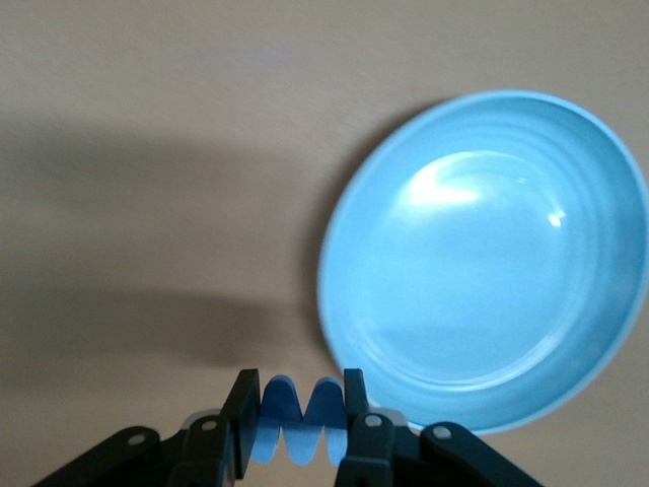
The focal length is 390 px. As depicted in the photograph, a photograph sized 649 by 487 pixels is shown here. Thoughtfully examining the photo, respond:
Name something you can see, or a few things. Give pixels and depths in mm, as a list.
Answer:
- blue plate (477, 255): 226 mm

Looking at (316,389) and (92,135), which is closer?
(316,389)

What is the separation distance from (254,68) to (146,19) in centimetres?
5.2

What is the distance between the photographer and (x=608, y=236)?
22.9cm

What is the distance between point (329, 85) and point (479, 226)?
113mm

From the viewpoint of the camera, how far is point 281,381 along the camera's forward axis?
0.476ft

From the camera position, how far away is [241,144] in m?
0.199

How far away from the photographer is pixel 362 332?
22.0cm

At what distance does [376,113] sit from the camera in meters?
0.206

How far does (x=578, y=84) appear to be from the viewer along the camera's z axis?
222 mm

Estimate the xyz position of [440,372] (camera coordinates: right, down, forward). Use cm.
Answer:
(6.9, 7.7, 23.7)

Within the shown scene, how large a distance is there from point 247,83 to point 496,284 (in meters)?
0.178

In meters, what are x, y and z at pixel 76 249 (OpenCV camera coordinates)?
(-0.127, 0.002, 0.197)

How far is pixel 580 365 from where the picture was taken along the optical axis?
24.1 cm

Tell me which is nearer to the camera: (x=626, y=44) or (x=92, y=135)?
(x=92, y=135)

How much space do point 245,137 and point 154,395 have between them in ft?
0.500

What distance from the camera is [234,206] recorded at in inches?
8.07
